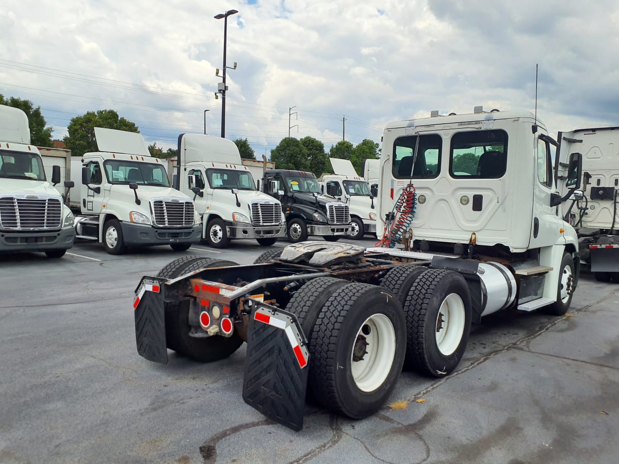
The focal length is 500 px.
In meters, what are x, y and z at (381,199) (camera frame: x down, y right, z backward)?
(-0.46, 1.00, -7.01)

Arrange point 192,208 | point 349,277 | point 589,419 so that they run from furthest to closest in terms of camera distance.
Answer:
point 192,208 > point 349,277 > point 589,419

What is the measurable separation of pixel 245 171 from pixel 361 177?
608cm

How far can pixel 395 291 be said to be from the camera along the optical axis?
14.7 feet

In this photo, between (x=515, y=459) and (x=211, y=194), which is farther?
(x=211, y=194)

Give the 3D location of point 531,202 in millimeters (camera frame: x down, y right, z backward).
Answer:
(-350, 2617, -5926)

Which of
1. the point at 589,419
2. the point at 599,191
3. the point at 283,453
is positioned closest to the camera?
the point at 283,453

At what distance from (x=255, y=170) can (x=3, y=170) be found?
974cm

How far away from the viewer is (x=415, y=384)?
4.36 m

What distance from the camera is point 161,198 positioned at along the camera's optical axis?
12406 mm

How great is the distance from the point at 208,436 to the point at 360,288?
1452 millimetres

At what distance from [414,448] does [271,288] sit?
5.32 ft

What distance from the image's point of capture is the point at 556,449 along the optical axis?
331cm

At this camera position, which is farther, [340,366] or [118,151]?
[118,151]

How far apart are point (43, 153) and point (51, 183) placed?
331 centimetres

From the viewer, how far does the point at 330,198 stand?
17.5 m

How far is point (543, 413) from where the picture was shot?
152 inches

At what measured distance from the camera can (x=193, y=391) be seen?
4.02 m

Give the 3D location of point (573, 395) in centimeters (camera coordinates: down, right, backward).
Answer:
(138, 223, -425)

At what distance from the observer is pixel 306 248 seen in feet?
16.5

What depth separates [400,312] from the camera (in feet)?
13.2

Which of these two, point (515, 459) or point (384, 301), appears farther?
point (384, 301)

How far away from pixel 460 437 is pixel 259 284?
1778mm
